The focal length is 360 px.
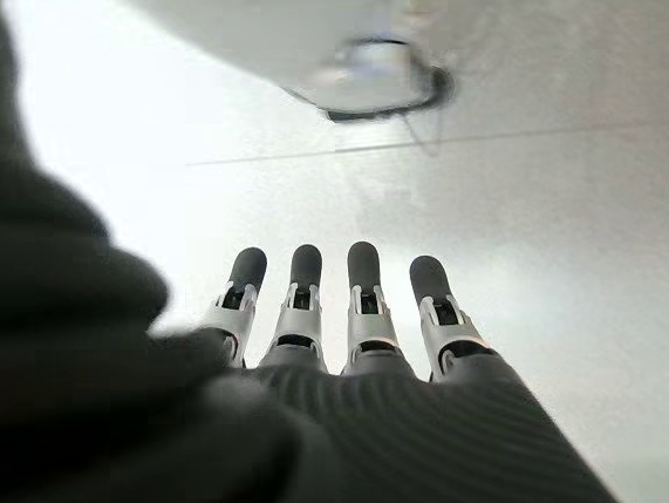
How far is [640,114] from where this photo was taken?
0.324m

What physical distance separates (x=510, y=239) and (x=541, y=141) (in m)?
0.090

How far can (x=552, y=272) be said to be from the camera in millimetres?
364

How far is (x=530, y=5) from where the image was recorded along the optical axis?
30.8cm

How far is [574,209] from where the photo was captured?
0.349 m

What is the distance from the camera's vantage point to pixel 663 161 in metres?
0.333

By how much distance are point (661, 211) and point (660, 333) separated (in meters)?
0.114

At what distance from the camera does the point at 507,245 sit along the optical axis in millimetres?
362

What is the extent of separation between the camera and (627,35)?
0.306 meters

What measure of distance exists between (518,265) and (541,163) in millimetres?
94

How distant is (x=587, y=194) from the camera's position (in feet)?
1.132

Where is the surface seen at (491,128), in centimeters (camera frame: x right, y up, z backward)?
(13.8, 11.0, -33.8)

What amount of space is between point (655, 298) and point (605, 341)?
0.185ft

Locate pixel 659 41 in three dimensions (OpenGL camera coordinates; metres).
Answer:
(0.250, 0.164, -0.304)

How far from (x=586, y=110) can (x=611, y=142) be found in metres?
0.035

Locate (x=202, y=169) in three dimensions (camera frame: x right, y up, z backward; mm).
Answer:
(-140, 87, -379)

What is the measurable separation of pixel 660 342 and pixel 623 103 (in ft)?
0.720

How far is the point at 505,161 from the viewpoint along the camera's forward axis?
0.344m
